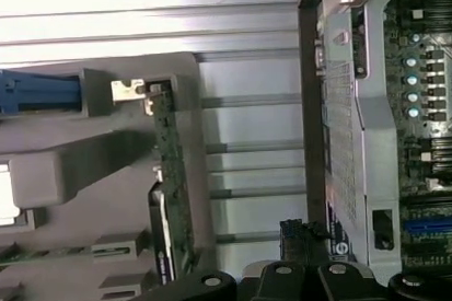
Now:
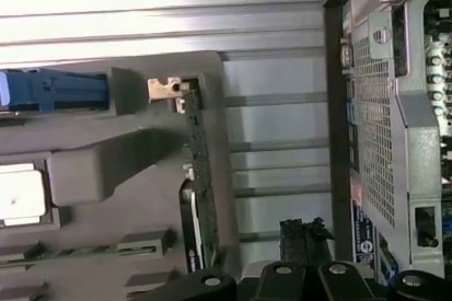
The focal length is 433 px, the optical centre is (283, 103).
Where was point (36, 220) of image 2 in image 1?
[11, 221]
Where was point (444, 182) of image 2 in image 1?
[417, 184]
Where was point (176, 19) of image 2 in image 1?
[154, 20]
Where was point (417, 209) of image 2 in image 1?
[374, 212]
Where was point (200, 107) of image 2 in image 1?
[172, 109]
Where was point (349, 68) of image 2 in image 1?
[322, 69]
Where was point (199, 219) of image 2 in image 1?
[169, 221]
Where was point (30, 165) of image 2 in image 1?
[4, 167]
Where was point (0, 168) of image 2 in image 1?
out of view
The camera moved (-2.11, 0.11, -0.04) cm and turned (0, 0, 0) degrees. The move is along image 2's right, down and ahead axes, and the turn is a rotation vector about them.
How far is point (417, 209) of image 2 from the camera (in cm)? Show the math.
Match in image 1: (374, 212)
Lens distortion: small
Without the rotation = (374, 212) rotated by (0, 0, 0) degrees = (374, 212)
Disparity in x = 374 - 417 = -43 px
Pixels from centre = 374 - 283 = 91 px
Depth = (focal length * move right - pixels from centre * move ahead) / disparity = (433 * (-2.11) - 91 * (-0.04)) / (-43) = (-913.63 - (-3.64)) / (-43) = -909.99 / (-43) = 21.2 cm
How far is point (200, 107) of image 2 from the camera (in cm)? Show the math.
Match in image 1: (172, 109)
Lens distortion: small
Without the rotation = (172, 109) rotated by (0, 0, 0) degrees = (172, 109)
Disparity in x = 172 - 200 = -28 px
Pixels from centre = 172 - 283 = -111 px
Depth = (focal length * move right - pixels from centre * move ahead) / disparity = (433 * (-2.11) - (-111) * (-0.04)) / (-28) = (-913.63 - 4.44) / (-28) = -918.07 / (-28) = 32.8 cm
